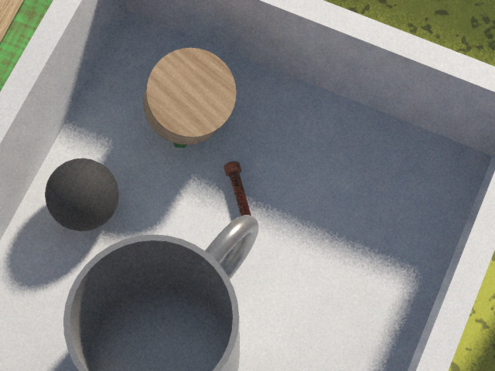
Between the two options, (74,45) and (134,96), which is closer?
(74,45)

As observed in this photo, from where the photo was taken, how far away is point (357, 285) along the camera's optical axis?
614 millimetres

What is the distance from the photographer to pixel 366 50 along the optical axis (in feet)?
1.950

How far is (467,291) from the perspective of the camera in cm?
53.8

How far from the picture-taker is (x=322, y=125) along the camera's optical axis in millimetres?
648

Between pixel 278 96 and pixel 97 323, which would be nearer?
pixel 97 323

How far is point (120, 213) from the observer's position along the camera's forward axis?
2.061 feet

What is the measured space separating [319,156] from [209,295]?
0.350 ft

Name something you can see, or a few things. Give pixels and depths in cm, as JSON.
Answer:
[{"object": "bolt", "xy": [237, 186], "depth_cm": 62.7}, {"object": "ball", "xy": [81, 194], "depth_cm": 59.2}]

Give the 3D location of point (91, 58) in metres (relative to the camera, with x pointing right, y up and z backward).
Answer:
(-0.090, 0.073, -0.647)

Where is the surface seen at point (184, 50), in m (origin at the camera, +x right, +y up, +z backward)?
(-0.034, 0.072, -0.601)

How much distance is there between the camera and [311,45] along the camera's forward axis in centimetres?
61.5

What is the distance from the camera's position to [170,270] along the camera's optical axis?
1.917 ft

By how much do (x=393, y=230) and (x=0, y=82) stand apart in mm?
245

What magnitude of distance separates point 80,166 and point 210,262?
0.349 ft

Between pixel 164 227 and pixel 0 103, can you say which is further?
pixel 164 227

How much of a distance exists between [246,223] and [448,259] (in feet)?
0.424

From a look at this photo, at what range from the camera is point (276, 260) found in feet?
2.031
